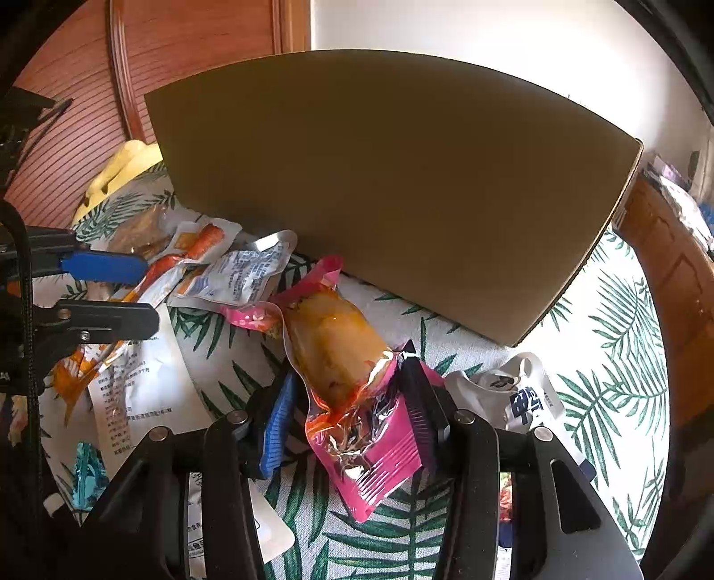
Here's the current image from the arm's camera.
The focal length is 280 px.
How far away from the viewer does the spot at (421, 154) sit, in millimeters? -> approx. 85 mm
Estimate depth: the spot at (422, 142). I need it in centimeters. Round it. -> approx. 8 cm
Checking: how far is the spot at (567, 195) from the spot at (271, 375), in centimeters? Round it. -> approx. 14 cm
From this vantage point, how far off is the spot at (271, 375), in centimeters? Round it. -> approx. 12 cm
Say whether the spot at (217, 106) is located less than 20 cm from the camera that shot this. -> yes
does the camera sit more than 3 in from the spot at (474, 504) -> no
